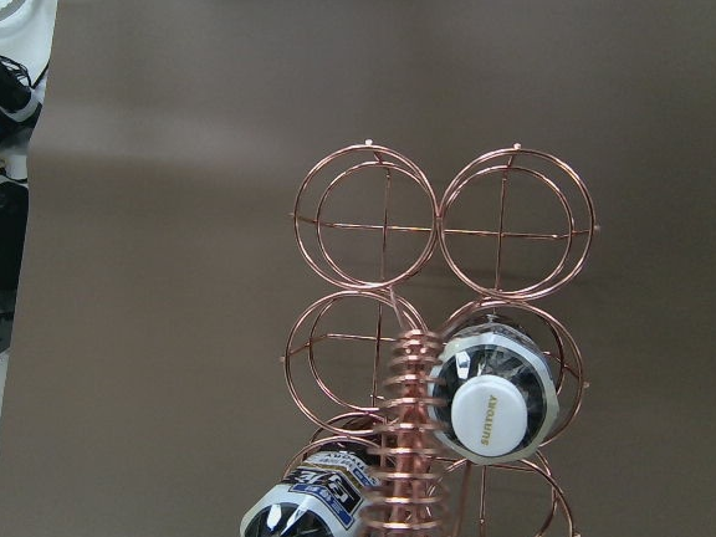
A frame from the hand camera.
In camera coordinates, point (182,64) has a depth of 54.4 cm.
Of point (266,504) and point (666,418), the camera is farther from point (666,418).
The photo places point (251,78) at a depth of 53.1 cm.
